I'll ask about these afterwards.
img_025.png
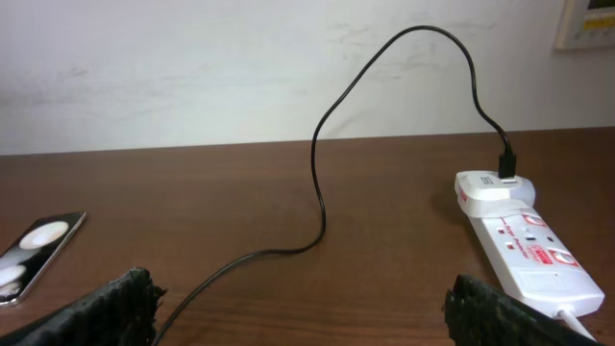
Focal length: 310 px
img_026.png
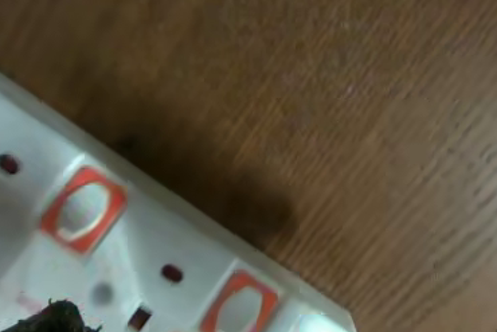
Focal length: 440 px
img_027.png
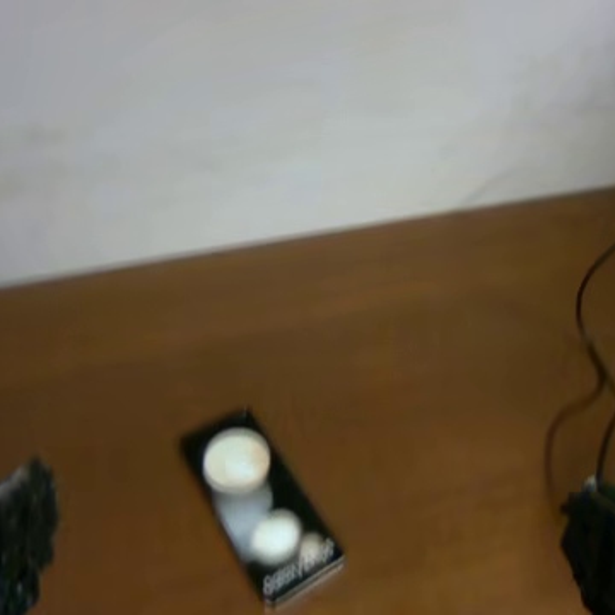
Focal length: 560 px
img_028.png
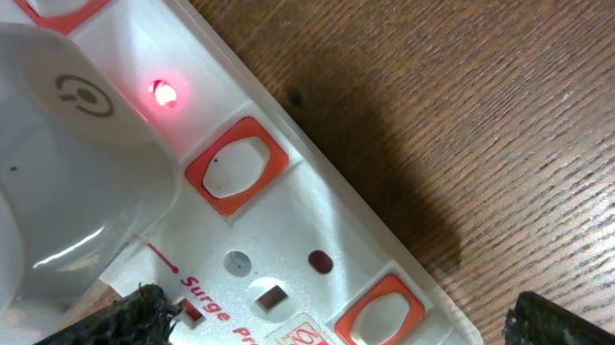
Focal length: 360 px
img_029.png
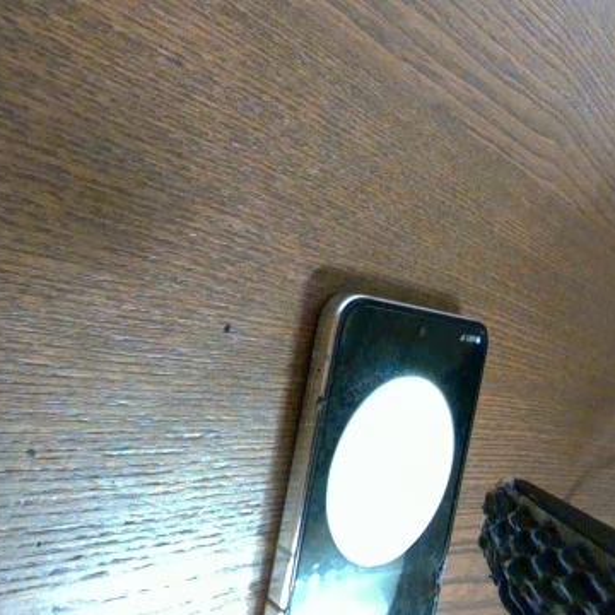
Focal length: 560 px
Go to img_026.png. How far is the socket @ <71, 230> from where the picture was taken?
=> It's 12.3 cm away.
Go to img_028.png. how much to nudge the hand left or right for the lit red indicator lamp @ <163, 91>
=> Best guess: 4.2 cm to the left.
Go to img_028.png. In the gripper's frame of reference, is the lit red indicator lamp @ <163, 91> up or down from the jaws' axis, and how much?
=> Offset is 5.4 cm up.
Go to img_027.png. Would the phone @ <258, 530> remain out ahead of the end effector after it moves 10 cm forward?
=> yes
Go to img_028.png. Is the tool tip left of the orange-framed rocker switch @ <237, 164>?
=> no
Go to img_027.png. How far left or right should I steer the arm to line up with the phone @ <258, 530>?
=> 4.9 cm to the left or so.
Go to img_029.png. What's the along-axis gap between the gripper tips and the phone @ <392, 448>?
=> The phone @ <392, 448> is 5.3 cm ahead.
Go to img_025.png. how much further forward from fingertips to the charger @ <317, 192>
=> Approx. 32.2 cm.
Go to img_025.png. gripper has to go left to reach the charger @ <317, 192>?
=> no
